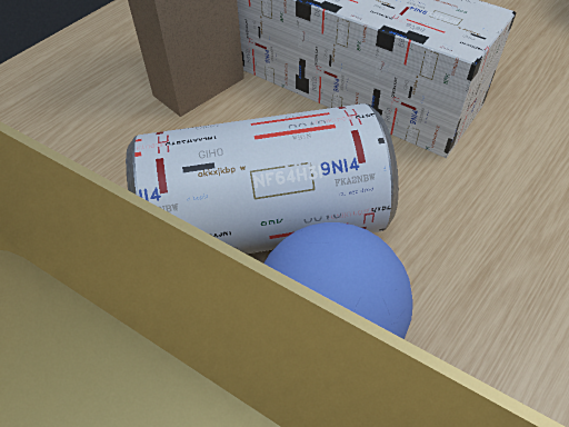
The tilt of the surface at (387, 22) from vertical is 90°.
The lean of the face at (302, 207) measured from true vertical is 26°.
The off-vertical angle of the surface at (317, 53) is 0°.
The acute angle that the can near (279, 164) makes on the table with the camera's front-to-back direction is 80°.
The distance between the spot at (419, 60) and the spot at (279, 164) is 4.3 inches.
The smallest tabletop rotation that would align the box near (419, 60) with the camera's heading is 54°.
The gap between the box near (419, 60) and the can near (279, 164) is 1.5 inches.
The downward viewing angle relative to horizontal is 52°.
